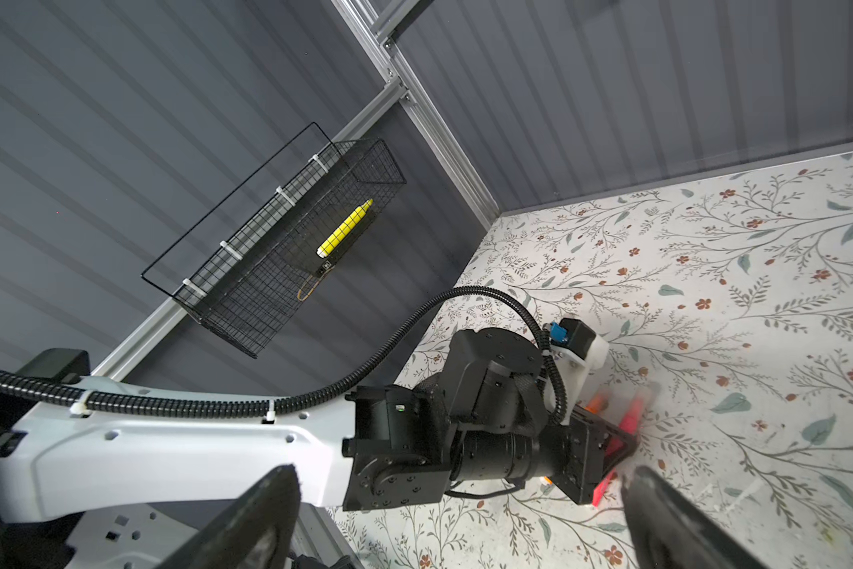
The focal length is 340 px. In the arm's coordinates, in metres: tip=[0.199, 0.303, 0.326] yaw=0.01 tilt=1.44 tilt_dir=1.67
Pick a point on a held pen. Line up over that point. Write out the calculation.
Held pen: at (631, 413)
Going straight down, the gripper lands: below the image
Gap right in the image ≈ 0.023 m
Gap up in the image ≈ 0.193 m
Image right, in the arm's axes = (cos(yaw), sin(yaw)) = (cos(0.01), sin(0.01)) = (1.000, 0.010)
Image up, in the arm's axes = (-sin(yaw), cos(yaw)) = (-0.010, 1.000)
Move = gap right × image right + gap up × image up = 0.023 × (1.000, 0.010) + 0.193 × (-0.010, 1.000) = (0.021, 0.193) m
New position = tip + move = (0.199, 0.303) + (0.021, 0.193) = (0.220, 0.496) m
Distance to move = √(0.021² + 0.193²) = 0.194 m
Lined up already (within 0.02 m)? 0.194 ≥ 0.02, so no
